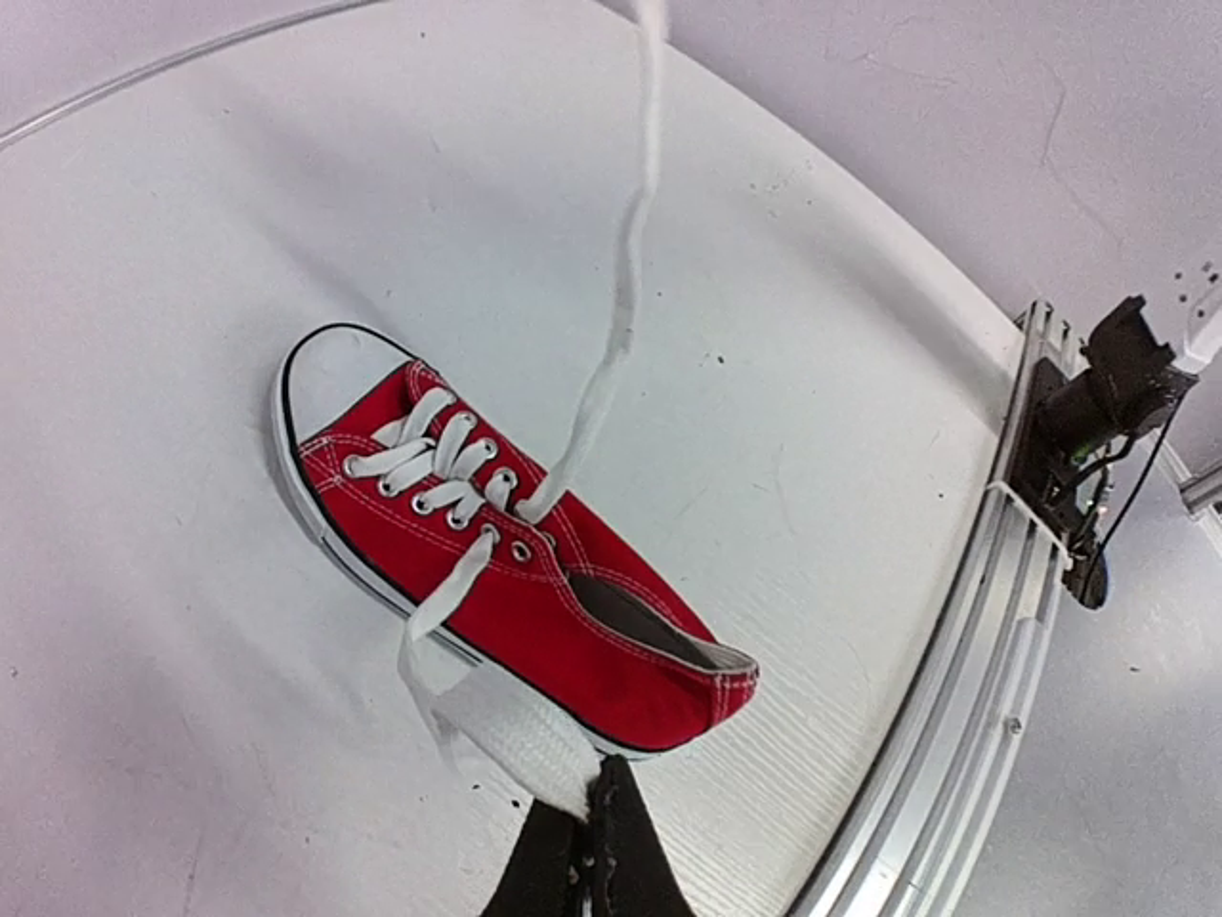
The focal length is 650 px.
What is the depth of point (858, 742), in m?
0.303
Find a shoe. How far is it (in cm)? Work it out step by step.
Pixel: (413, 491)
Edge pixels: (417, 639), (537, 505)
Size in pixels = √((537 − 417)² + (639 − 505)²) = 180 px
Physical size ≈ 7.5 cm
Depth = focal length × physical size / size in pixels = 650 × 7.5 / 180 = 27.1 cm
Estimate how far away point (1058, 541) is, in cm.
41.6
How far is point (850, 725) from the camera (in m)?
0.307
